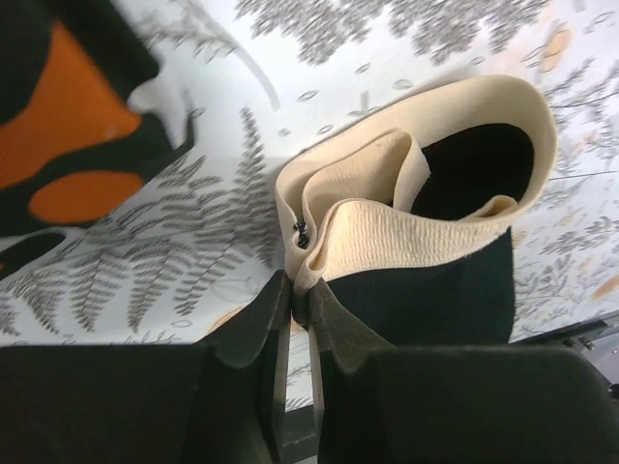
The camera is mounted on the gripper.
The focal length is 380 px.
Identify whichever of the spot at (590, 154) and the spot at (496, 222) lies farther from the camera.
spot at (590, 154)
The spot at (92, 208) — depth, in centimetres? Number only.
9.2
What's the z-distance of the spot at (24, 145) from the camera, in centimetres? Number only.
6.7
